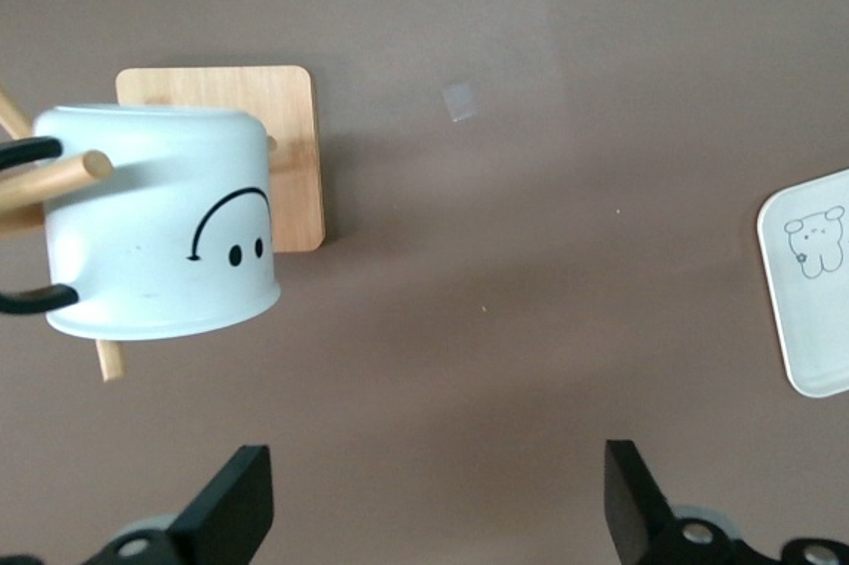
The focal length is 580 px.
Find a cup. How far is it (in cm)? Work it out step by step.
Position in the image: (159, 249)
Edges: (139, 107), (139, 339)
Span in pixels = 339 - 107 = 232 px
Real span ≈ 8.3 cm
Depth = focal length · real span / span in pixels = 580 · 8.3 / 232 = 20.8 cm
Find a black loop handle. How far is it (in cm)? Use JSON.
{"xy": [48, 299], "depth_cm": 19.7}
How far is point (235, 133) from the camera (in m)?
0.215
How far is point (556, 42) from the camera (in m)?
0.495
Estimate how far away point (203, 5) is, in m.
0.475
